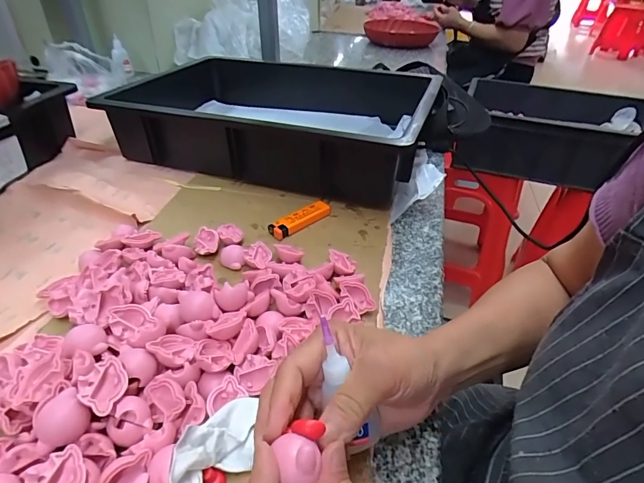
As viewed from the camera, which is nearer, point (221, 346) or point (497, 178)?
point (221, 346)

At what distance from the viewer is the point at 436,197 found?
55.4cm

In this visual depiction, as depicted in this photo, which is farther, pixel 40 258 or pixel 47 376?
pixel 40 258

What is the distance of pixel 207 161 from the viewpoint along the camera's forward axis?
1.850ft

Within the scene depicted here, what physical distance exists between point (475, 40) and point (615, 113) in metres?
0.68

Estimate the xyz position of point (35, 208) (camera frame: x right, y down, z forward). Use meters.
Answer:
(-0.354, -0.041, 0.496)

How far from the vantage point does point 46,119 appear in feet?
1.85

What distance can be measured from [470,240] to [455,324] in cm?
165.3

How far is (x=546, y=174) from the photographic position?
46.25 inches

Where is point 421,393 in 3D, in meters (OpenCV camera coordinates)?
(0.061, 0.094, 0.248)

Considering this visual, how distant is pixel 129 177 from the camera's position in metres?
0.56

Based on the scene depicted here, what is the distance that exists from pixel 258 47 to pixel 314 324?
1.05m

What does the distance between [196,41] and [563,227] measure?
1.19 metres

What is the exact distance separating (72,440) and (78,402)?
0.02 metres

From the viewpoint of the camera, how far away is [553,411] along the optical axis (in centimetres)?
22.9

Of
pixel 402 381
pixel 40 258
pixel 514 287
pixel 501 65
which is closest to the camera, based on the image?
pixel 402 381

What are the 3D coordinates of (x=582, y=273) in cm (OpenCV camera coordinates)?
(21.6, 2.6, 33.4)

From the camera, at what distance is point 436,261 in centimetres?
44.6

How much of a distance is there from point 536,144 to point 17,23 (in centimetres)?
133.3

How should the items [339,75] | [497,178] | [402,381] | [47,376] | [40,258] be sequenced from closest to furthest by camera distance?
[402,381] < [47,376] < [40,258] < [339,75] < [497,178]

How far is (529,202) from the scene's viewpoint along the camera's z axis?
198.8 centimetres

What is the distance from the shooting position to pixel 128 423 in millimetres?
258
